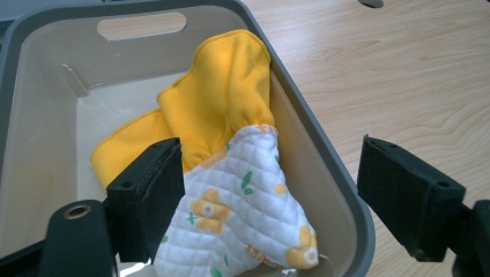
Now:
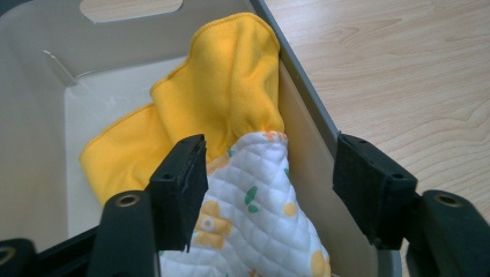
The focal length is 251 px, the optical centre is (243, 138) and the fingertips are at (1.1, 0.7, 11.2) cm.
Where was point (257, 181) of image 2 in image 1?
[252, 167]
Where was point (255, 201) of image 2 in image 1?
[250, 184]
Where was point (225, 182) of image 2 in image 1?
[224, 172]
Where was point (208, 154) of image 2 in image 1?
[208, 150]
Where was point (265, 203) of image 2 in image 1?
[258, 185]
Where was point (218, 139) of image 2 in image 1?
[218, 136]
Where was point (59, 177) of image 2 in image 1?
[70, 175]
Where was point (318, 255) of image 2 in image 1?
[305, 229]
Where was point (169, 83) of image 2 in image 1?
[174, 90]
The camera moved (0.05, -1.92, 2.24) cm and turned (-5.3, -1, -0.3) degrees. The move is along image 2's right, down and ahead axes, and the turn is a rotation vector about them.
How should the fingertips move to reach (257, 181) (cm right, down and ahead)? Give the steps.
Same point in image 1: (252, 167)
Lens distortion: small
Corrected for the turn = (252, 167) rotated by (5.3, 1, 0.3) degrees = (256, 144)
Shift in y = 144 - 181 = -37 px
Pixels from centre = 144 - 138 = 6 px
Depth = (focal length * move down - pixels from centre * move ahead) / shift = (251 * (-1.92) - 6 * 2.24) / (-37) = (-481.92 - 13.44) / (-37) = -495.36 / (-37) = 13.4 cm
Right of the camera = (x - centre x) * depth / focal length = (257 - 243) * 13.4 / 251 = 0.7 cm
Down from the camera = (y - centre y) * depth / focal length = (181 - 138) * 13.4 / 251 = 2.3 cm
Offset = (right, down, depth) - fingertips = (0.7, 2.3, 13.4) - (1.1, 0.7, 11.2) = (-0.4, 1.6, 2.2) cm
Would closing now pinch that exact spot? no
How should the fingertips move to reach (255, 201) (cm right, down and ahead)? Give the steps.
Same point in image 1: (250, 184)
Lens distortion: small
Corrected for the turn = (250, 184) rotated by (5.3, 1, 0.3) degrees = (254, 160)
Shift in y = 160 - 201 = -41 px
Pixels from centre = 160 - 138 = 22 px
Depth = (focal length * move down - pixels from centre * move ahead) / shift = (251 * (-1.92) - 22 * 2.24) / (-41) = (-481.92 - 49.28) / (-41) = -531.2 / (-41) = 13.0 cm
Right of the camera = (x - centre x) * depth / focal length = (255 - 243) * 13.0 / 251 = 0.6 cm
Down from the camera = (y - centre y) * depth / focal length = (201 - 138) * 13.0 / 251 = 3.3 cm
Offset = (right, down, depth) - fingertips = (0.6, 3.3, 13.0) - (1.1, 0.7, 11.2) = (-0.5, 2.6, 1.8) cm
Would closing now pinch that exact spot? no
